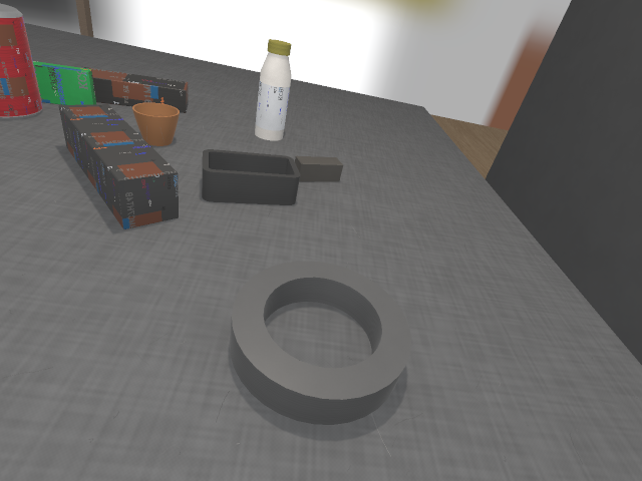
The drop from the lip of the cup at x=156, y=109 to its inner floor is 36 mm.
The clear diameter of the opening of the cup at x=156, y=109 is 47 mm.
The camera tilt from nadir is 57 degrees.
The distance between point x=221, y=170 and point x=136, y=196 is 84 mm.
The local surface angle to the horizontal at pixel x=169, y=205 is 90 degrees.
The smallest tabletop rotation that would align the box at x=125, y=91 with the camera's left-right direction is 13 degrees.
